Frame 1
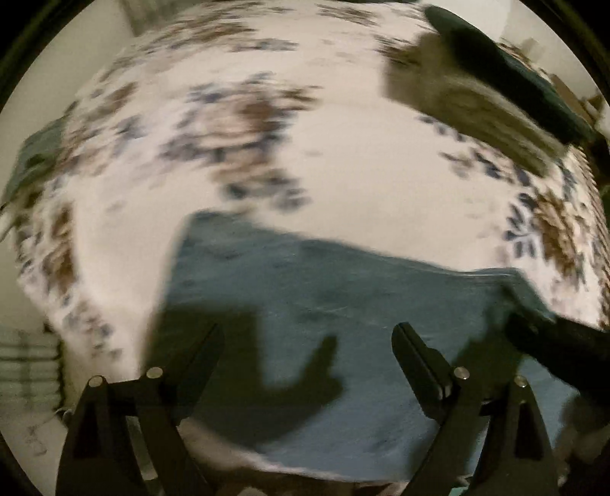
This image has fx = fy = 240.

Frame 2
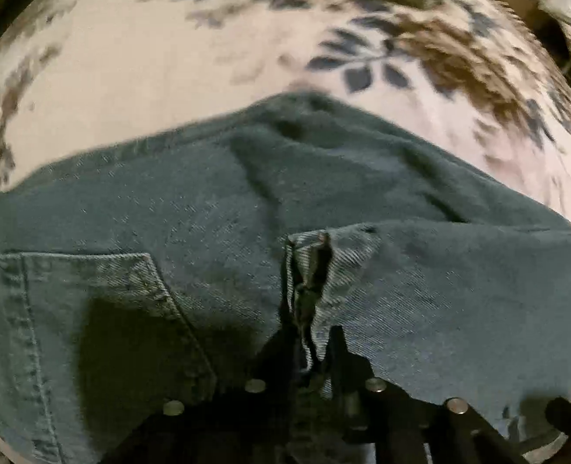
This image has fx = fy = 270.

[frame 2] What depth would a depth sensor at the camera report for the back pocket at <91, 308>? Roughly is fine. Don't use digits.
Four inches
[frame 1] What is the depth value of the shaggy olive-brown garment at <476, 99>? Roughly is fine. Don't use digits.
Eight inches
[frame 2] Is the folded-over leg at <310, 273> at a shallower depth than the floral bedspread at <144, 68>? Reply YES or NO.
YES
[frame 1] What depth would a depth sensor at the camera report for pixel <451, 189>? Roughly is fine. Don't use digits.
Nine inches
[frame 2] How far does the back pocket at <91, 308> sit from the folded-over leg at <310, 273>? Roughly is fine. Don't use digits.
Five inches
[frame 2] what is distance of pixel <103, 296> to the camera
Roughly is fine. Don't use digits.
Five inches
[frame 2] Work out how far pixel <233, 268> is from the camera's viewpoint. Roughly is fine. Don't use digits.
Five inches
